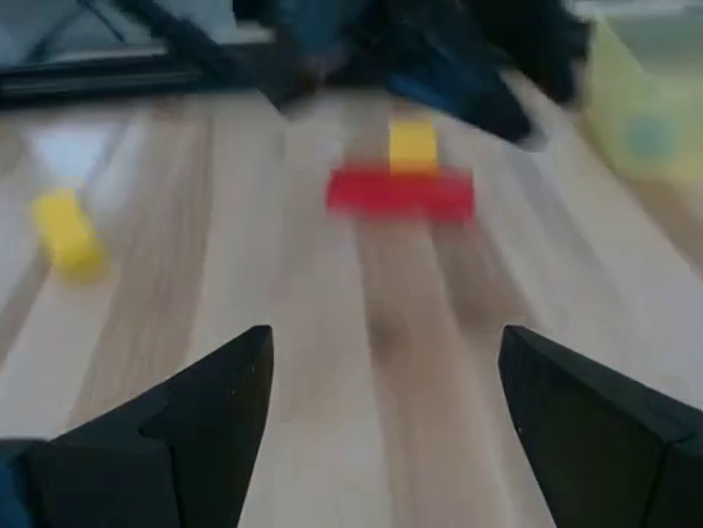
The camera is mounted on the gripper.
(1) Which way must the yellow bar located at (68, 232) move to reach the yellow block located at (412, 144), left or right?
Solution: right
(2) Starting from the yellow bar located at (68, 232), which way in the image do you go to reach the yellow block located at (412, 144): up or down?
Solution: up
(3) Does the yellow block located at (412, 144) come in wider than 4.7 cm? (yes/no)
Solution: no
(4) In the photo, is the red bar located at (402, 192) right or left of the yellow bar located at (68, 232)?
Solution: right
